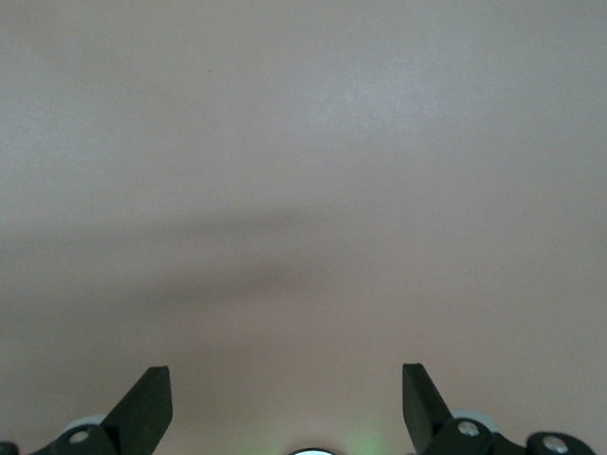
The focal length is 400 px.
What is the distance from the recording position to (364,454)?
71.7 cm

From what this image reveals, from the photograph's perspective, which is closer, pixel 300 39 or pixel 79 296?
pixel 300 39

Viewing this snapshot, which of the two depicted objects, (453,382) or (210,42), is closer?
(210,42)

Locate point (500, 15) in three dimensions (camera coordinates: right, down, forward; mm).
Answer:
(286, -308, 559)

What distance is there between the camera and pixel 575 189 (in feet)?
1.987

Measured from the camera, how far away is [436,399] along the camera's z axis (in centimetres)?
11.9

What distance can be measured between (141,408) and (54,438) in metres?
0.795

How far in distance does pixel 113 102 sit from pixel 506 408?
2.742ft

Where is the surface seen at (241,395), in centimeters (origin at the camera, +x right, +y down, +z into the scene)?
(-10.9, 29.9, 70.2)

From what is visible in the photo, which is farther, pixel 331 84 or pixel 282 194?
pixel 282 194

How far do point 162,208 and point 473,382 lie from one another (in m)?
0.607

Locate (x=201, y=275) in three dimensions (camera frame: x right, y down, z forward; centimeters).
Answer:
(-17.0, 7.9, 66.0)

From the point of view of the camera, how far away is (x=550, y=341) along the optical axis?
660mm

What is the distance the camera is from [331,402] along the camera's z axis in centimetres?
69.8

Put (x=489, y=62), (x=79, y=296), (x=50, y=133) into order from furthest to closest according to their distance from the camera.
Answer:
(x=79, y=296), (x=50, y=133), (x=489, y=62)

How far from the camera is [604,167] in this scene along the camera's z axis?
0.597m

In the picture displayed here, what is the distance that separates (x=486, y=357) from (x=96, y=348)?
0.679 meters

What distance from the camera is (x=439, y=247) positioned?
2.087ft

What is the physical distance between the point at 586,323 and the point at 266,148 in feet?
1.996

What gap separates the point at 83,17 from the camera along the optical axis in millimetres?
584

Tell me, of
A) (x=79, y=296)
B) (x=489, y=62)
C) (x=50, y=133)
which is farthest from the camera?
(x=79, y=296)

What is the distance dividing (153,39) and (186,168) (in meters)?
0.195

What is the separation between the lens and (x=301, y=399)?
69.9 cm
